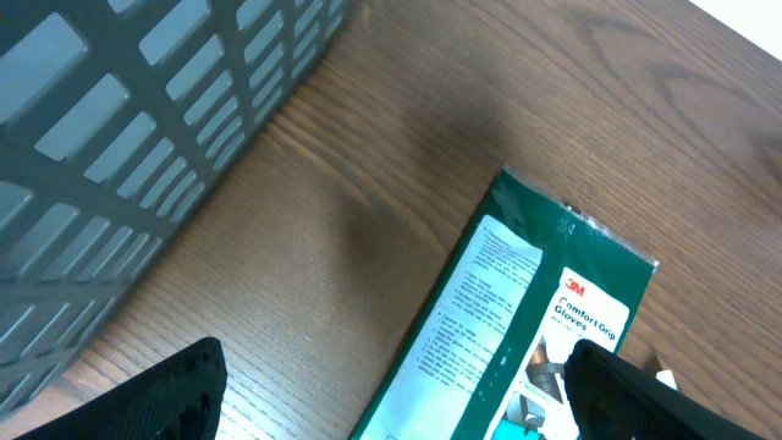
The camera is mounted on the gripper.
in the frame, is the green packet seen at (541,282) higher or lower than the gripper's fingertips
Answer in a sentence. In the frame, the green packet seen at (541,282) appears higher than the gripper's fingertips.
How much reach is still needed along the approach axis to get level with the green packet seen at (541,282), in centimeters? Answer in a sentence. Looking down the gripper's axis, the fingertips are behind the green packet seen at (541,282) by 16.2 cm.
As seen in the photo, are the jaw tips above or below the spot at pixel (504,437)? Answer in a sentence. In the photo, the jaw tips are above the spot at pixel (504,437).
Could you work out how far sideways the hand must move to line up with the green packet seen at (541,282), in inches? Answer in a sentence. The horizontal offset in the image from the tool tip to the green packet seen at (541,282) is 4.2 in to the right.
